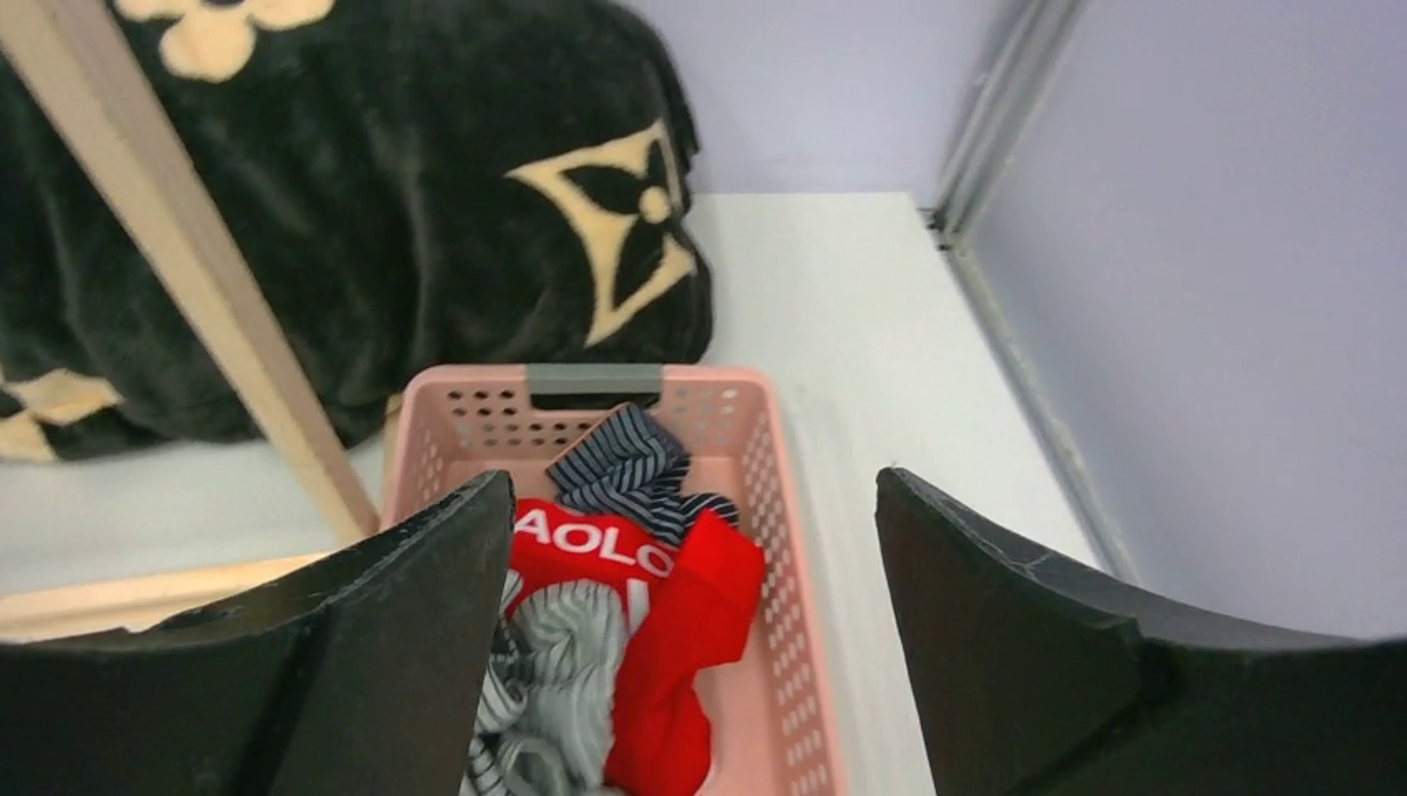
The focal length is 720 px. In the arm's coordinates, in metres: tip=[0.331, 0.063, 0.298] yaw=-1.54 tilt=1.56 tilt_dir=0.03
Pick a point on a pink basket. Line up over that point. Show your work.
Pink basket: at (777, 498)
Where the gripper would land: (646, 738)
Gap right in the image ≈ 0.066 m
Gap up in the image ≈ 0.123 m
Image right, in the arm's axes = (cos(yaw), sin(yaw)) = (cos(-1.54), sin(-1.54)) = (0.031, -1.000)
Image up, in the arm's axes = (-sin(yaw), cos(yaw)) = (1.000, 0.031)
Move = gap right × image right + gap up × image up = 0.066 × (0.031, -1.000) + 0.123 × (1.000, 0.031) = (0.125, -0.062) m
New position = tip + move = (0.331, 0.063) + (0.125, -0.062) = (0.456, 0.001) m
Length of the move = √(0.125² + (-0.062)²) = 0.140 m
Lined up to begin with (within 0.02 m)? 0.140 ≥ 0.02, so no
